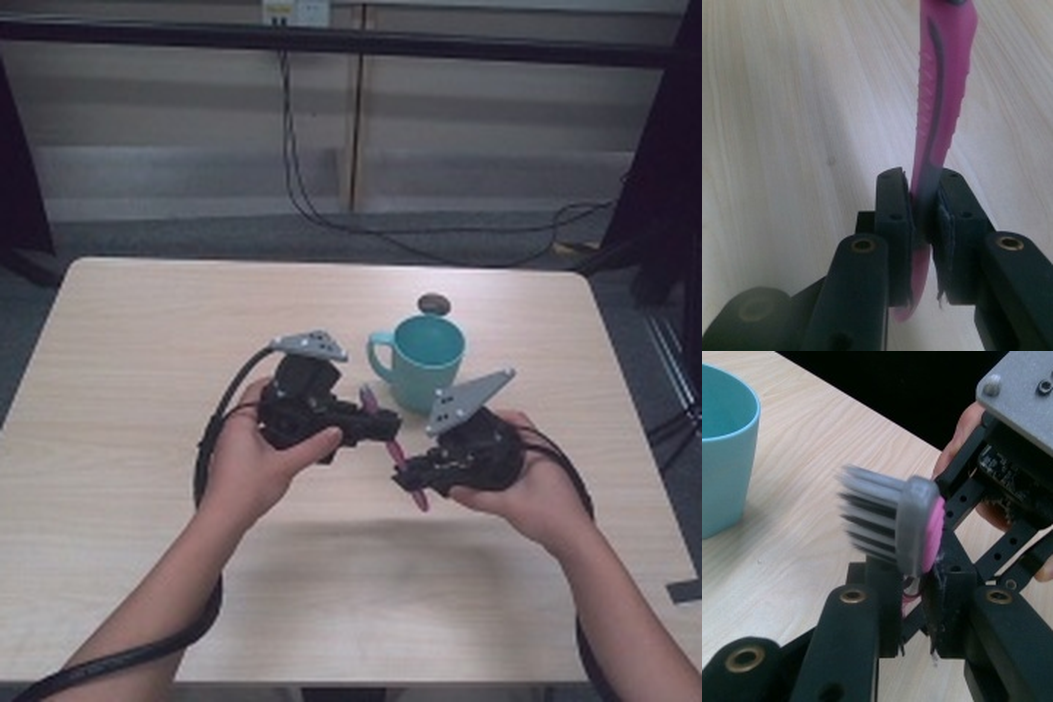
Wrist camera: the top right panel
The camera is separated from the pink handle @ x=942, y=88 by 67 millimeters.
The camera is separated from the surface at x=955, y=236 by 74 millimeters.
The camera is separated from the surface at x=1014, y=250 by 66 millimeters.
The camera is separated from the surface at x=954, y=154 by 196 millimeters.
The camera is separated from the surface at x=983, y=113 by 208 millimeters.
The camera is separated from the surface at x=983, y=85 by 217 millimeters.
